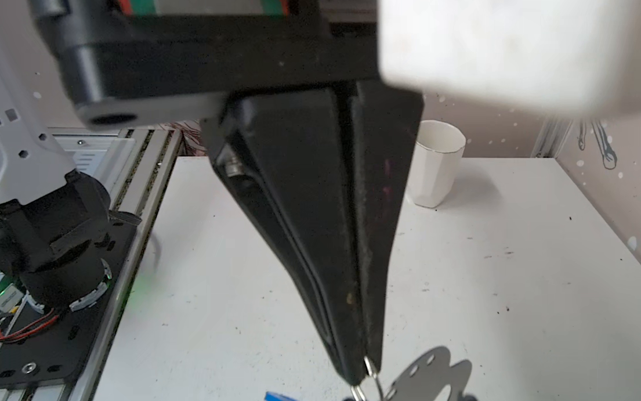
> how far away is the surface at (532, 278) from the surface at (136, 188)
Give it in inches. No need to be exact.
around 23 inches
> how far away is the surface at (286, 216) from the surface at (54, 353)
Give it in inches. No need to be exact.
around 18 inches
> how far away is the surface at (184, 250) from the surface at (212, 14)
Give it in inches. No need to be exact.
around 20 inches
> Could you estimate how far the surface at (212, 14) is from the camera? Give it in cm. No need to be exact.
around 8 centimetres
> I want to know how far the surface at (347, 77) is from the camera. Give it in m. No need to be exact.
around 0.09 metres
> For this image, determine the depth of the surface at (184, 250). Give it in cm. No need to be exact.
around 55 centimetres
